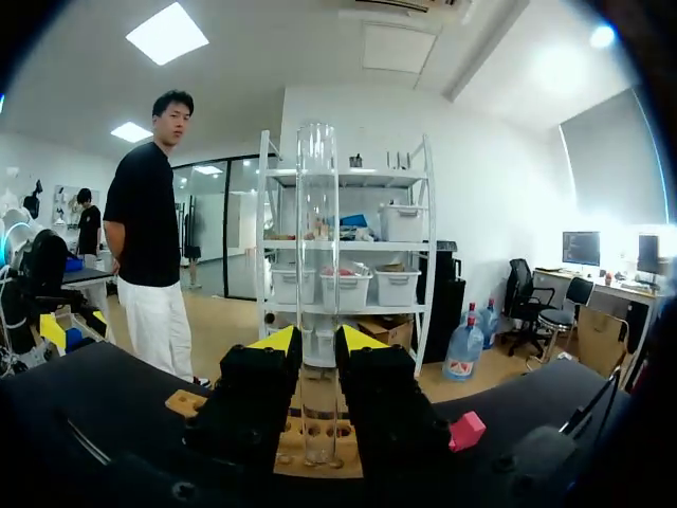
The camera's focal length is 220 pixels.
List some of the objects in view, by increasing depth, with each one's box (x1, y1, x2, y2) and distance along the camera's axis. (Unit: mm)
white metal shelf: [303, 355, 336, 368], 97 mm
white plastic bin: [315, 329, 335, 367], 97 mm
blue water bottle: [442, 315, 483, 381], 1192 mm
white plastic bin: [321, 274, 372, 312], 1283 mm
cardboard box: [358, 314, 414, 351], 1341 mm
white metal shelf: [263, 300, 426, 315], 1348 mm
white plastic bin: [376, 270, 421, 307], 1349 mm
white plastic bin: [380, 204, 426, 242], 1351 mm
white plastic bin: [271, 266, 316, 304], 1396 mm
white metal shelf: [263, 240, 428, 252], 1418 mm
blue water bottle: [480, 298, 499, 349], 1503 mm
white metal shelf: [266, 168, 427, 188], 1518 mm
blue water bottle: [459, 303, 482, 329], 1534 mm

